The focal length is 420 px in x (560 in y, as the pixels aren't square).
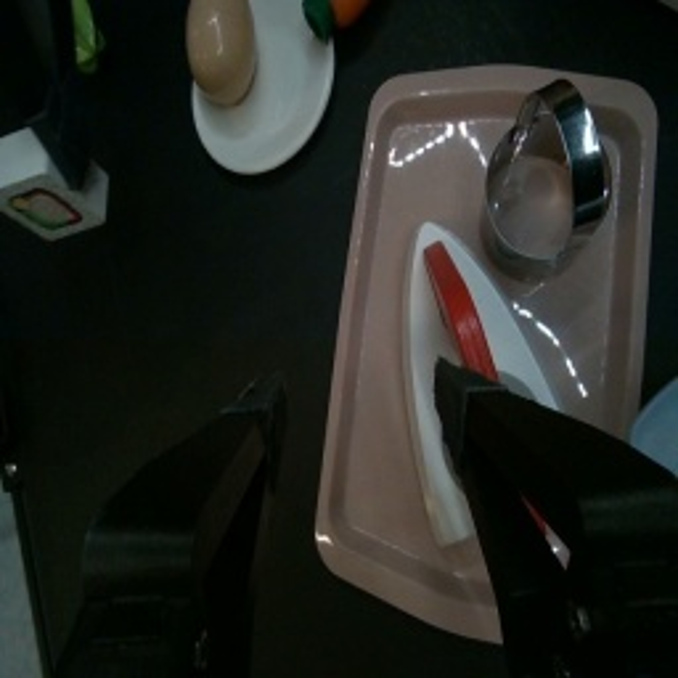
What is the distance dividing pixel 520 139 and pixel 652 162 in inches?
3.70

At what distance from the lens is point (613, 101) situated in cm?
26.4

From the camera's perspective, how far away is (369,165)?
1.006 ft

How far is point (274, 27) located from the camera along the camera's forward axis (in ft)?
1.153

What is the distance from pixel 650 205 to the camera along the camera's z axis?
0.831ft

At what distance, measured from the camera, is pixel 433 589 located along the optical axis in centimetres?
26.1

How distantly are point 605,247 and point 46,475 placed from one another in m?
0.462

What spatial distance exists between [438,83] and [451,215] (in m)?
0.073

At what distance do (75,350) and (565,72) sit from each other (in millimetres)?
432

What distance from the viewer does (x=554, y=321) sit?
268 mm

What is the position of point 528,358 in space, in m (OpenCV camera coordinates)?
(0.110, 0.008, 0.240)

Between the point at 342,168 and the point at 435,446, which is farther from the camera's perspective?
the point at 342,168

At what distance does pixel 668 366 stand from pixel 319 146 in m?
0.265

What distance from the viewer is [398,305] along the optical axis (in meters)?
0.298

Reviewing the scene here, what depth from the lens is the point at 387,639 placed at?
267 millimetres

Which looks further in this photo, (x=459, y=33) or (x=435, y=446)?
(x=459, y=33)

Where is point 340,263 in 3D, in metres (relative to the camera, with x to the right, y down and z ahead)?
(0.001, -0.044, 0.316)

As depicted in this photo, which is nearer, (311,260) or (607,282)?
(607,282)

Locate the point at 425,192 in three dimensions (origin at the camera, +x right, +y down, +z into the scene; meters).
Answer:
(0.064, -0.082, 0.305)

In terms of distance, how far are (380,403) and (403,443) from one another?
26 millimetres

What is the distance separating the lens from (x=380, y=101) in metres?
0.310
